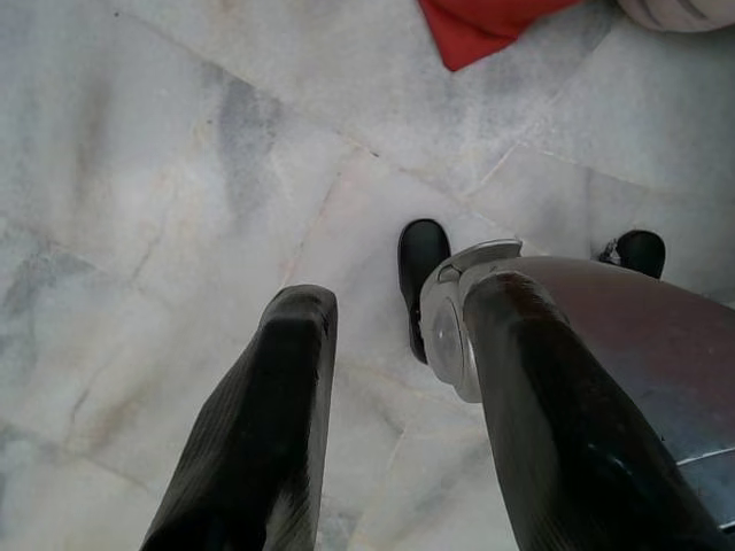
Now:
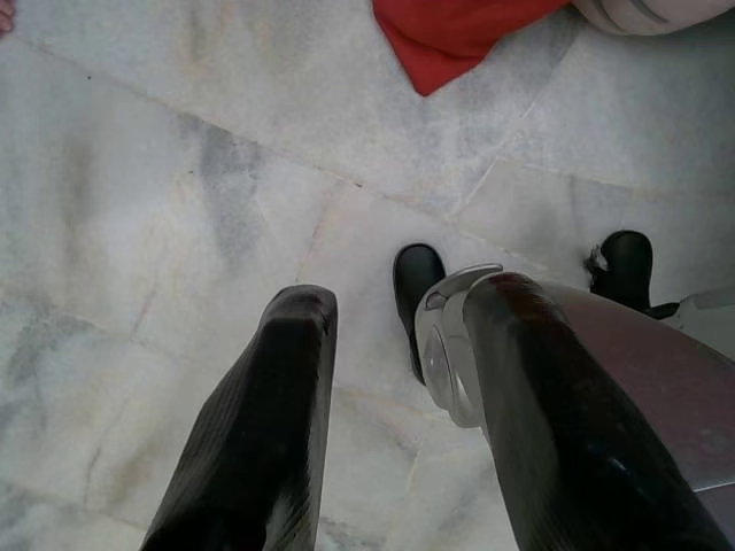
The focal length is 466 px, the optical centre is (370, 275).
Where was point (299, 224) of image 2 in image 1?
[311, 187]
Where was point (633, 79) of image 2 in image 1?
[662, 78]
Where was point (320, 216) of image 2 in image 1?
[334, 181]
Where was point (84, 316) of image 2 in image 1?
[86, 256]
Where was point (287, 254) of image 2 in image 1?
[296, 216]
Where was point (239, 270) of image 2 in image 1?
[246, 226]
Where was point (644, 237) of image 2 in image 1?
[659, 238]
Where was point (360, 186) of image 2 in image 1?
[376, 156]
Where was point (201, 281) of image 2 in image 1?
[207, 234]
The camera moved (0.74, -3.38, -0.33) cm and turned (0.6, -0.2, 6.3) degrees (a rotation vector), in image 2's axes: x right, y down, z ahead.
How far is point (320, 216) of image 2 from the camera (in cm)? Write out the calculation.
Match in image 1: (334, 181)
Lens distortion: small
With the camera's turn undone = (334, 181) rotated by (-0.6, 0.2, -6.3) degrees = (326, 190)
Disparity in y = 190 - 216 = -26 px
Pixels from centre = 190 - 275 = -85 px
Depth = (focal length · move down - pixels from centre · move ahead) / disparity = (466 · (-3.38) - (-85) · (-0.33)) / (-26) = (-1575.08 - 28.05) / (-26) = -1603.13 / (-26) = 61.7 cm
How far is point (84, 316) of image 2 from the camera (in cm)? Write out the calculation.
Match in image 1: (86, 256)
Lens distortion: small
With the camera's turn undone = (86, 256) rotated by (-0.6, 0.2, -6.3) degrees = (88, 292)
Disparity in y = 292 - 316 = -24 px
Pixels from centre = 292 - 275 = 17 px
Depth = (focal length · move down - pixels from centre · move ahead) / disparity = (466 · (-3.38) - 17 · (-0.33)) / (-24) = (-1575.08 - (-5.61)) / (-24) = -1569.47 / (-24) = 65.4 cm
